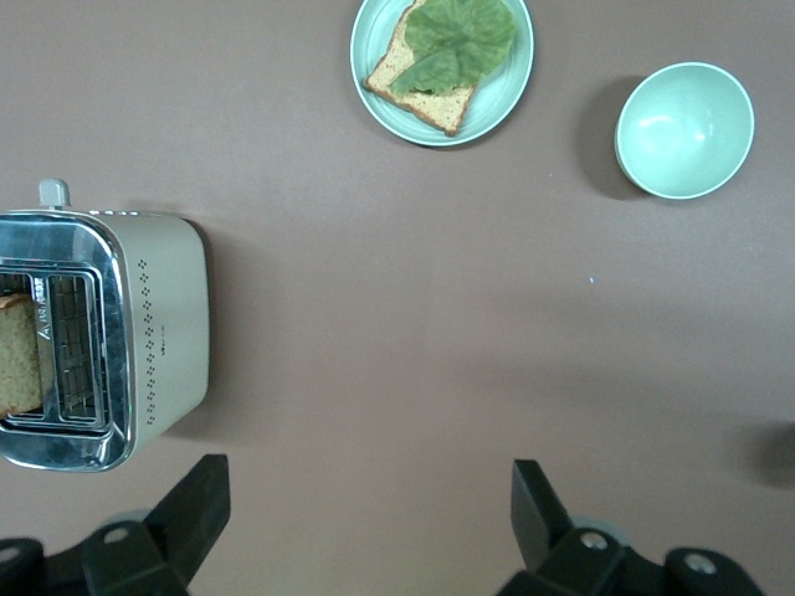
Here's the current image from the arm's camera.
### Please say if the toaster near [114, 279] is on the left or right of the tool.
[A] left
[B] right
A

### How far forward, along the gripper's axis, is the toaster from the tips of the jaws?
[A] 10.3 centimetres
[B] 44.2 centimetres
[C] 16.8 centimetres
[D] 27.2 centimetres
D

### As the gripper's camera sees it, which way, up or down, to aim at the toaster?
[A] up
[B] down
A

